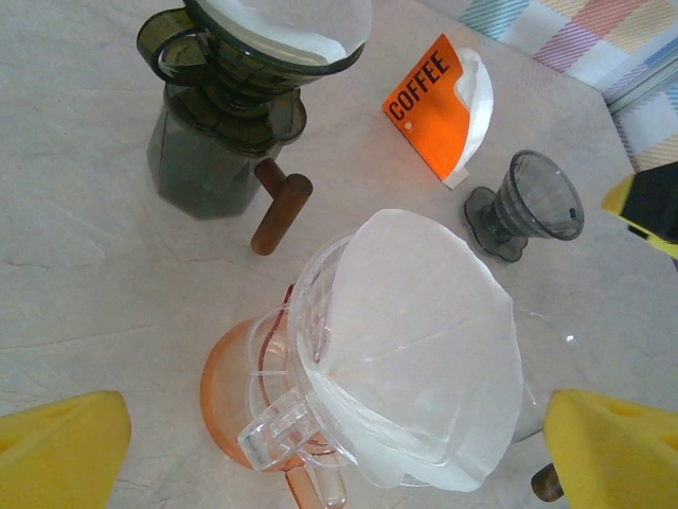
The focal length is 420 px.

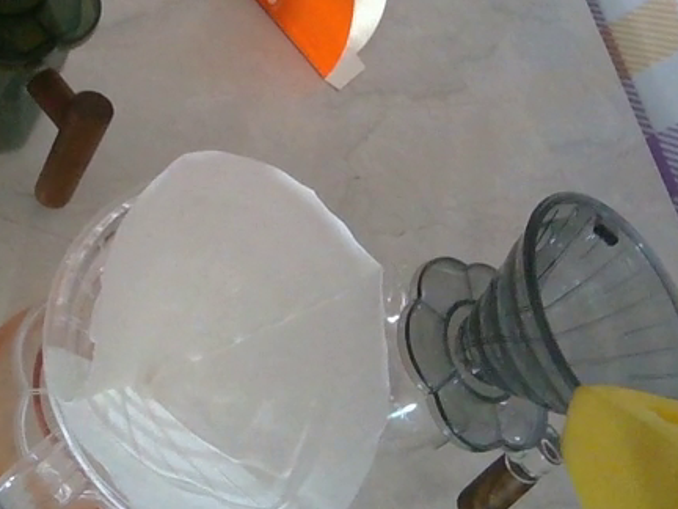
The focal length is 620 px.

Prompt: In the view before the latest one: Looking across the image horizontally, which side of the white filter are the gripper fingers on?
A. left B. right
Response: A. left

